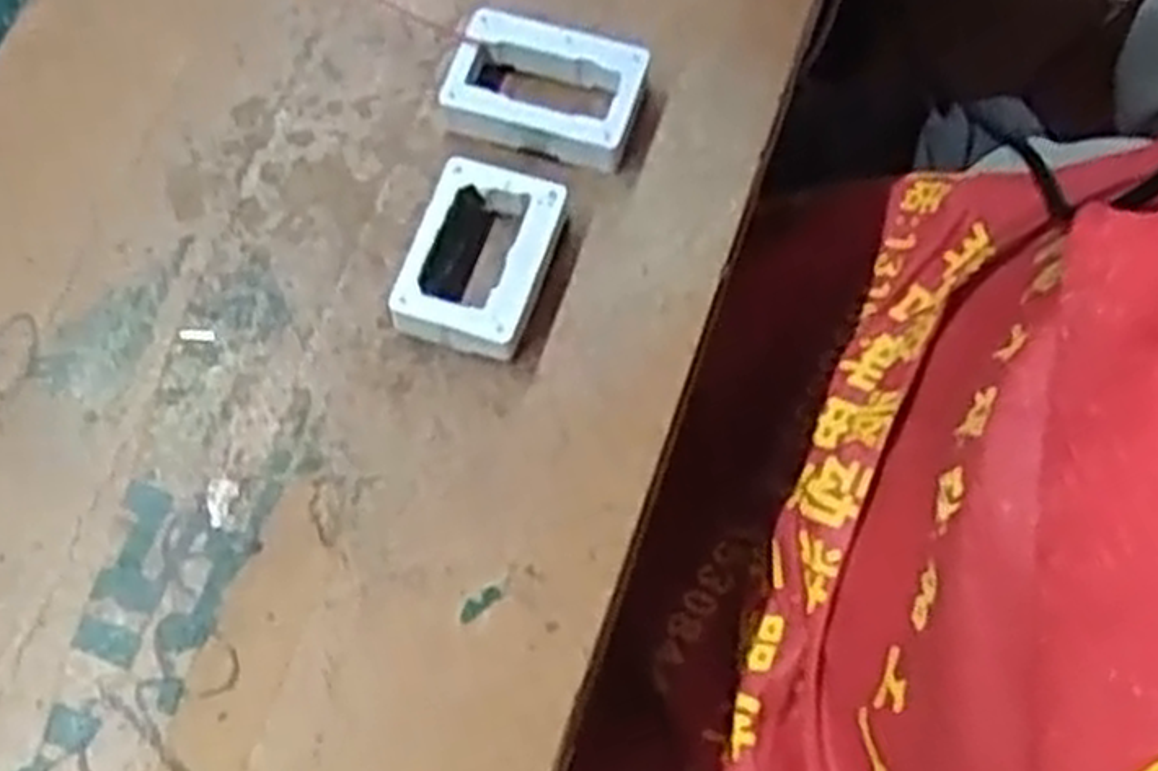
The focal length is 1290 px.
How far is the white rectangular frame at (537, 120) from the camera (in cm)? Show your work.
Endpoints: (448, 66), (637, 115)
Physical span ≈ 6.4 cm
Span in pixels = √((637 − 448)² + (115 − 66)²) = 195 px
Depth = focal length × physical span ÷ span in pixels = 1290 × 6.4 ÷ 195 = 42.3 cm
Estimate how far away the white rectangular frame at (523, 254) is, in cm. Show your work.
Endpoints: (512, 170), (445, 347)
Physical span ≈ 5.9 cm
Span in pixels = √((512 − 445)² + (347 − 170)²) = 189 px
Depth = focal length × physical span ÷ span in pixels = 1290 × 5.9 ÷ 189 = 40.3 cm
